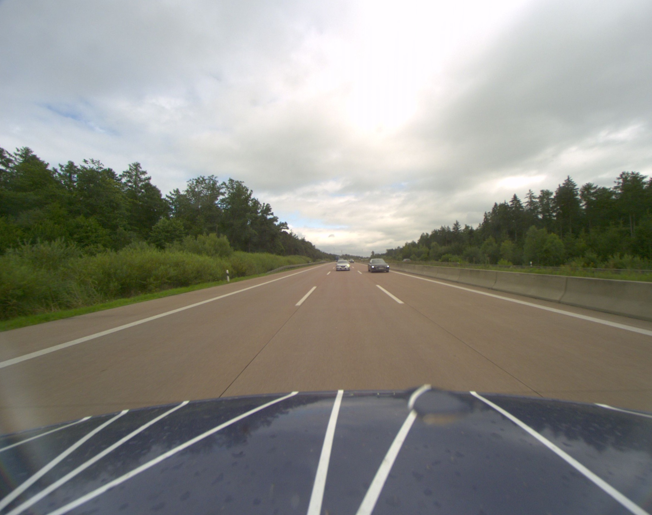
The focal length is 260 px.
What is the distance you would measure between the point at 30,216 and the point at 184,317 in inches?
1988

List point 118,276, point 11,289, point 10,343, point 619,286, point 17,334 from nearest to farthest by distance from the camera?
point 619,286, point 10,343, point 17,334, point 11,289, point 118,276

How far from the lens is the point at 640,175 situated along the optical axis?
66.9 m

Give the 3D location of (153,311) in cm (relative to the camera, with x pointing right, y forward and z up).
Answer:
(-618, 968, -194)

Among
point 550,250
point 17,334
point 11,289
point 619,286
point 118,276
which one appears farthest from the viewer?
point 550,250

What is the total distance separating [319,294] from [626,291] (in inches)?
394

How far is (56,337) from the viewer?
21.7 feet

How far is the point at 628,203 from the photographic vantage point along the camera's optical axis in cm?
6518

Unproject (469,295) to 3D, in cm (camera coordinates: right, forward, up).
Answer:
(599, 1031, -156)

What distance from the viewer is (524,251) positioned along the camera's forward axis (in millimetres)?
58778

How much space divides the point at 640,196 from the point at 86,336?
4479 inches

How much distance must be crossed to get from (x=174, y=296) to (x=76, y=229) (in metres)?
44.8

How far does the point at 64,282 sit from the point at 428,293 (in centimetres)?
1852

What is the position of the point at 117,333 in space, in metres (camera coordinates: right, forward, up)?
(-5.18, 6.75, -1.89)

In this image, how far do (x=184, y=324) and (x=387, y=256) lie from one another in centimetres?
4090

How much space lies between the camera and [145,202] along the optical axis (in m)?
81.2

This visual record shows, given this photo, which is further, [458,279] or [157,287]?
[157,287]

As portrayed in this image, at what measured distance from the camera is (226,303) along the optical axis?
34.7 ft

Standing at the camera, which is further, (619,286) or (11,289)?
(11,289)

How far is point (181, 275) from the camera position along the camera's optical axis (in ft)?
65.2

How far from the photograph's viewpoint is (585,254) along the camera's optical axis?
138 feet

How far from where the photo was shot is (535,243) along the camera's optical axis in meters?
50.2

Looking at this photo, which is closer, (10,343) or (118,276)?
(10,343)
